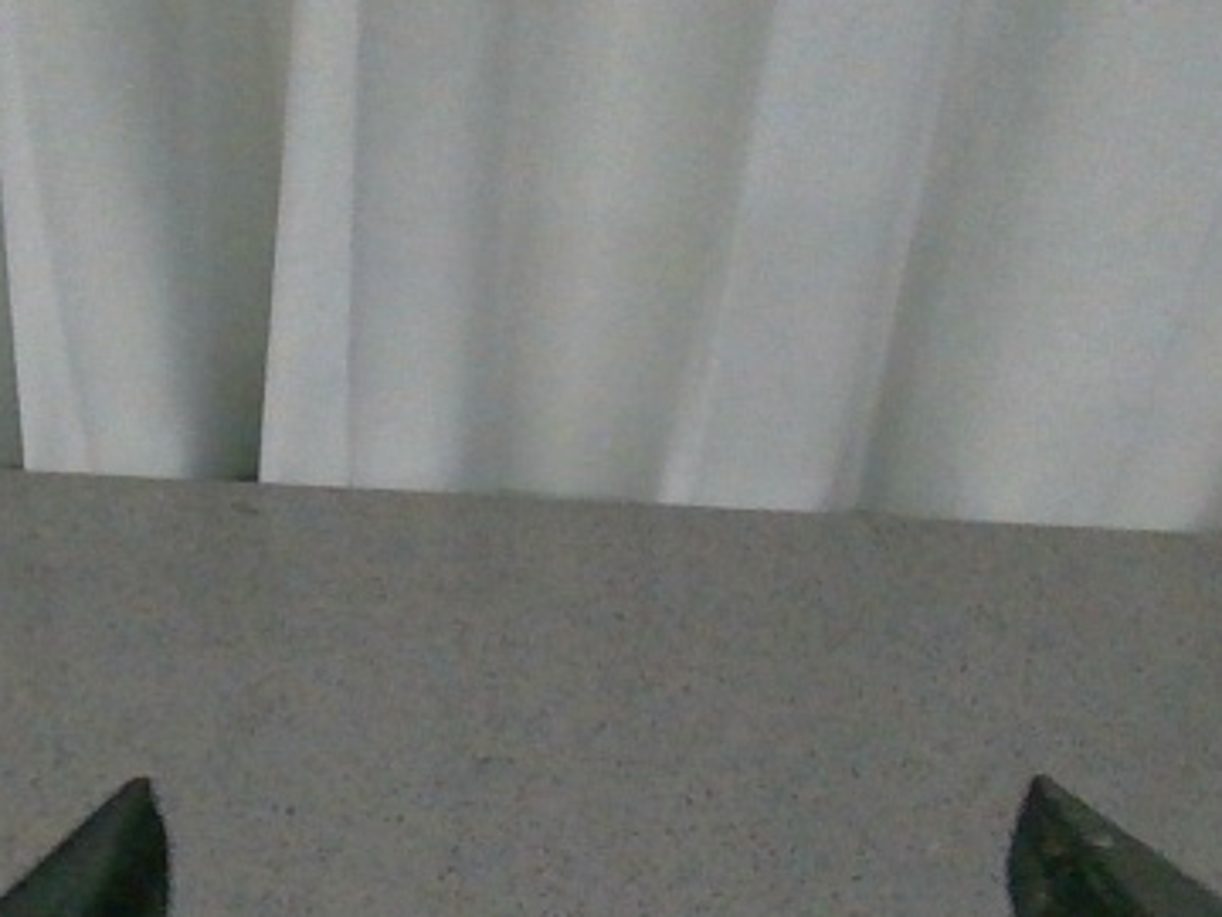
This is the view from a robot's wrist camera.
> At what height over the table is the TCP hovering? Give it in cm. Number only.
26.6
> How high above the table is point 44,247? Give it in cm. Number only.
13.3
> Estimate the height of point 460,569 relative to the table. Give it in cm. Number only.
0.0
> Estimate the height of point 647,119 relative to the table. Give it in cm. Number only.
19.6
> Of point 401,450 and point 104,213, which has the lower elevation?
point 401,450
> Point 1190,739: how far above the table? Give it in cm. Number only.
0.0
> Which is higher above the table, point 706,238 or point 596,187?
point 596,187
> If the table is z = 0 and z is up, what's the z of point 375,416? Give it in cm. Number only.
4.5
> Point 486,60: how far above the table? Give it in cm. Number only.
22.1
